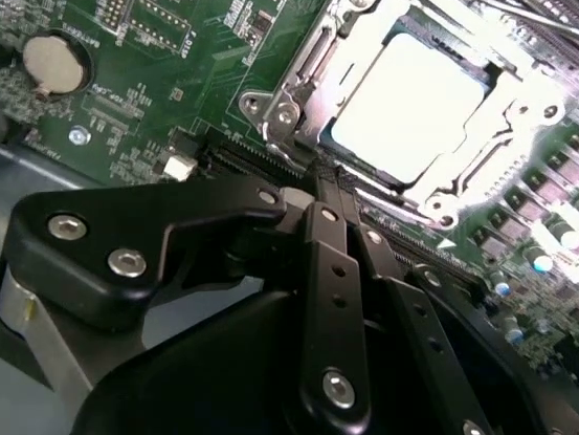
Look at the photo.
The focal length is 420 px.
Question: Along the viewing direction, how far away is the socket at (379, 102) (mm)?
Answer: 143 mm

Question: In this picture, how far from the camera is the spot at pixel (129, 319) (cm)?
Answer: 7.1 cm

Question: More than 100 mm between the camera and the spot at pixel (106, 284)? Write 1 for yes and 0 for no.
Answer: 0

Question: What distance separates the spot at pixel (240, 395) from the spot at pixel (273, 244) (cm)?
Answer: 5.0 cm

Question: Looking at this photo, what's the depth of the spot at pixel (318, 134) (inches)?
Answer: 5.9 in

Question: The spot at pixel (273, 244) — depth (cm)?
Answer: 10.9 cm

